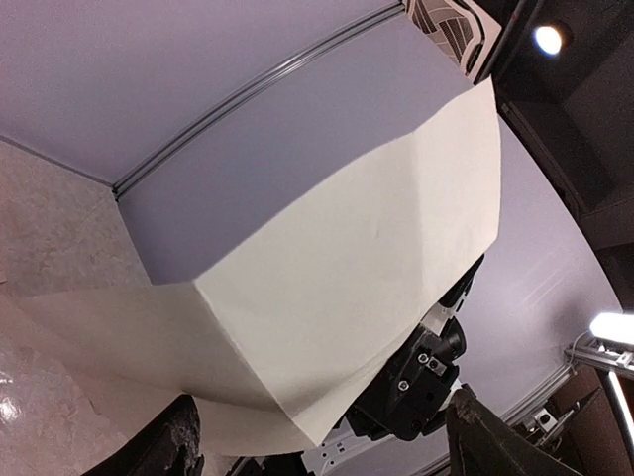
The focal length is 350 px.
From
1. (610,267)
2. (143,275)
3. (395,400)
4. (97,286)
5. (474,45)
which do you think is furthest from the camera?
(610,267)

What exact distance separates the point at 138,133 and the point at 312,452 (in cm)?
76.6

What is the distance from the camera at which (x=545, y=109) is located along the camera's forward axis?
255.6 cm

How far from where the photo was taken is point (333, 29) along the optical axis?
0.822 metres

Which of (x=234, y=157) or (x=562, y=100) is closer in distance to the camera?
(x=234, y=157)

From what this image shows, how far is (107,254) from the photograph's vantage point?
0.622m

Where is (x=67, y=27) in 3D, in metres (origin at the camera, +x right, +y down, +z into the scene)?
(-0.405, -0.341, 0.391)

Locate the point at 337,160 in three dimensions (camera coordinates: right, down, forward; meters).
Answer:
(0.044, -0.182, 0.802)

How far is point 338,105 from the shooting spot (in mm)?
823

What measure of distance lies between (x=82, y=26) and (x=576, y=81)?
9.991 feet

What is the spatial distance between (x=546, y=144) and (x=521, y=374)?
298.0 centimetres

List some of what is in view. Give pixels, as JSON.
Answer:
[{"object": "envelope", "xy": [347, 269]}]

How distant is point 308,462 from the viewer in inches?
19.04

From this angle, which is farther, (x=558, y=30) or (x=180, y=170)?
(x=558, y=30)

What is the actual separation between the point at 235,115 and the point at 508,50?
7.935 ft

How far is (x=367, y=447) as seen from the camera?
0.520 m

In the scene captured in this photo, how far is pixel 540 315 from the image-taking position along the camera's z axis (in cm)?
69.2

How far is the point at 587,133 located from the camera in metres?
2.218
